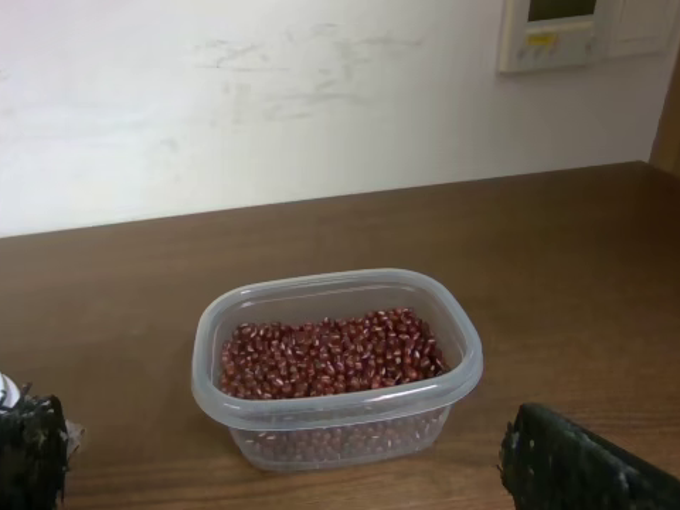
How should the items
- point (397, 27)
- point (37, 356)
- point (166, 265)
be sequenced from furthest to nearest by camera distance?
point (397, 27) > point (166, 265) > point (37, 356)

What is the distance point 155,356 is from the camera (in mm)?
365

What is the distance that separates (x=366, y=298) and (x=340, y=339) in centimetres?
3.7

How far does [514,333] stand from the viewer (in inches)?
15.06

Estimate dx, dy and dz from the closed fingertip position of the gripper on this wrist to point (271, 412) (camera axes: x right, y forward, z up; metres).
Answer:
(-0.024, 0.129, -0.043)

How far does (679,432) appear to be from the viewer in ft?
0.977

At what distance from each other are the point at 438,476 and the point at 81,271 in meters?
0.423

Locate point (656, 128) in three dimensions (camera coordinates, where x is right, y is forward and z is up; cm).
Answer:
(43.8, 68.5, 17.7)

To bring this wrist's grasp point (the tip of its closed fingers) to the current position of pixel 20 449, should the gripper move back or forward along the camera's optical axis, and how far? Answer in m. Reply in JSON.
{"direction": "back", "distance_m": 0.020}

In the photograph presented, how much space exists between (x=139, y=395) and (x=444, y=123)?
19.48 inches

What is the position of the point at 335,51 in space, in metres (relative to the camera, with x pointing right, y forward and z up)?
(-0.007, 0.553, 0.245)

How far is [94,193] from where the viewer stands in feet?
1.877

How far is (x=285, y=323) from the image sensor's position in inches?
12.64

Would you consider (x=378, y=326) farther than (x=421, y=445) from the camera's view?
Yes

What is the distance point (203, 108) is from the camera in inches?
21.72

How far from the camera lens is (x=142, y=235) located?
1.830ft

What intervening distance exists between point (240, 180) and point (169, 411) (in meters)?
0.358

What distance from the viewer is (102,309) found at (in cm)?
42.5

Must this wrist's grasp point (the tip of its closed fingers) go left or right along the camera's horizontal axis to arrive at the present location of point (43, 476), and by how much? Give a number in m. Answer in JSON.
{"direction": "left", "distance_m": 0.046}

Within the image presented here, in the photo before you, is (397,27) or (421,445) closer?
(421,445)

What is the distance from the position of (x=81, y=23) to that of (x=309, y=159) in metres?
0.308

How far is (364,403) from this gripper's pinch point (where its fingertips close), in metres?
0.140

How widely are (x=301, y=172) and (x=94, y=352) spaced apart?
34.9 cm

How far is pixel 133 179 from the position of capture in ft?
1.883

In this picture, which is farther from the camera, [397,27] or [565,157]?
[565,157]

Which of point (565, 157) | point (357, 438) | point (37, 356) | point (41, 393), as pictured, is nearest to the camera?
point (357, 438)

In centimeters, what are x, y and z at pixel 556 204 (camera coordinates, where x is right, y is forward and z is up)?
(26.2, 59.0, 6.2)
